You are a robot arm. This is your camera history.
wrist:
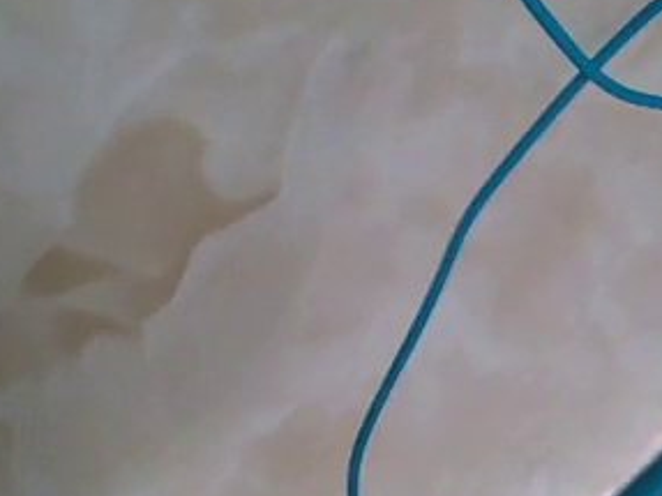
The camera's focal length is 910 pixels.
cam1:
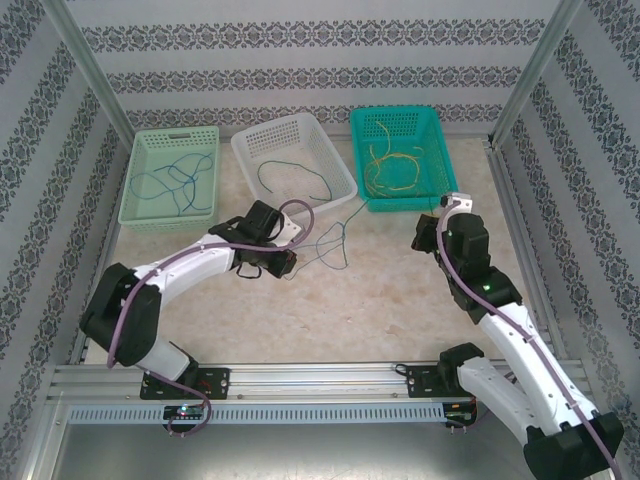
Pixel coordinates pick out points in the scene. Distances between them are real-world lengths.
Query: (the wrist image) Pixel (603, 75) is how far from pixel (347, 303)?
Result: approximately 2.7 inches
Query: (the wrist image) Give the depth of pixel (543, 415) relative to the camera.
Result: approximately 6.7 inches
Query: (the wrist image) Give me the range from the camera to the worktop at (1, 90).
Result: approximately 6.2 inches
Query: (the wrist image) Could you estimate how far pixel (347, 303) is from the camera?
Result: approximately 6.5 inches
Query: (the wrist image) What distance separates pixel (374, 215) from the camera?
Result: approximately 6.6 inches
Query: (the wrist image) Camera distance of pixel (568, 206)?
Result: approximately 6.9 inches
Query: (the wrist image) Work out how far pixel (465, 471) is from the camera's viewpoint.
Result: approximately 6.6 inches
